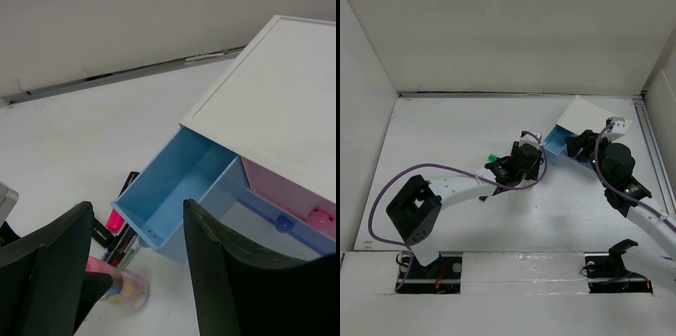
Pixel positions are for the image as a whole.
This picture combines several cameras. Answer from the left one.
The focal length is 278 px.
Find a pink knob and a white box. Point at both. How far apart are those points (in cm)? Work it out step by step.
Pink knob: at (320, 219), depth ≈ 22.2 cm
White box: at (300, 98), depth ≈ 24.5 cm
Offset across the image ≈ 10.4 cm
Depth offset = 24.5 - 22.2 = 2.3 cm
Straight-line distance = sqrt(offset across the image^2 + depth offset^2) = sqrt(10.4^2 + 2.3^2) = 10.7 cm
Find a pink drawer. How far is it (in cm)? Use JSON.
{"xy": [293, 192], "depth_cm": 23.5}
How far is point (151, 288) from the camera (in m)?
0.38
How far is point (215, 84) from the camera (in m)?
0.29
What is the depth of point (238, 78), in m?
0.29
